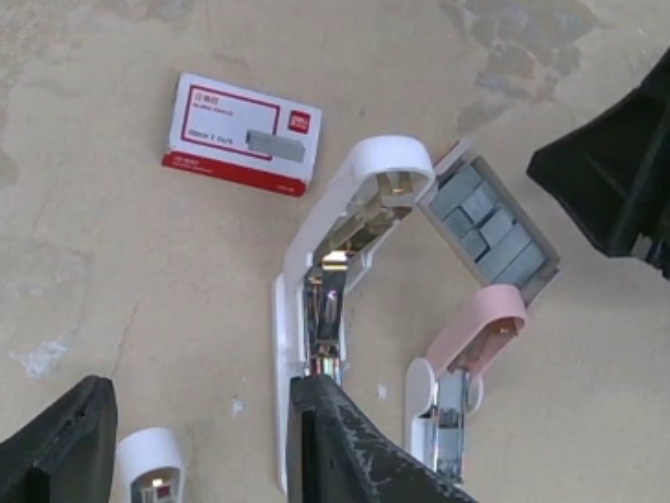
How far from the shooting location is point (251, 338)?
36.1 centimetres

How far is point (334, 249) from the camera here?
0.316 m

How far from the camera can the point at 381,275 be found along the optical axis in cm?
39.0

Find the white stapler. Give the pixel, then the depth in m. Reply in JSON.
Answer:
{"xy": [363, 179], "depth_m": 0.273}

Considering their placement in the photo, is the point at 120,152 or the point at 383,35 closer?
the point at 120,152

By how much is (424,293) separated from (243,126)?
12.1 centimetres

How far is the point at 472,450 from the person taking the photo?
39.4cm

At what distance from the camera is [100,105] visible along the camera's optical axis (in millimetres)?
350

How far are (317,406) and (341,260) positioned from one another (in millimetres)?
203

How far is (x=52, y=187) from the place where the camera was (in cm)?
33.7

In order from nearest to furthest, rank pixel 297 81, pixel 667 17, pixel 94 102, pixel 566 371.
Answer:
pixel 94 102 → pixel 297 81 → pixel 566 371 → pixel 667 17

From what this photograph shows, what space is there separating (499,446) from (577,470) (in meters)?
0.046

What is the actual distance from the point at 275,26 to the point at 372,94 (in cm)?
5.9

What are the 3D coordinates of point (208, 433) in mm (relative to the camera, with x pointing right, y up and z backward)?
(-57, -81, -347)

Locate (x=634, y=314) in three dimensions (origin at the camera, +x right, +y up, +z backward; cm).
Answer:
(15.9, -3.4, -44.2)

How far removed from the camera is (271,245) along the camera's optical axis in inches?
14.61

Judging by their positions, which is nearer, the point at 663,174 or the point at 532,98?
the point at 663,174

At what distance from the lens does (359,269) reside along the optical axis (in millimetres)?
338
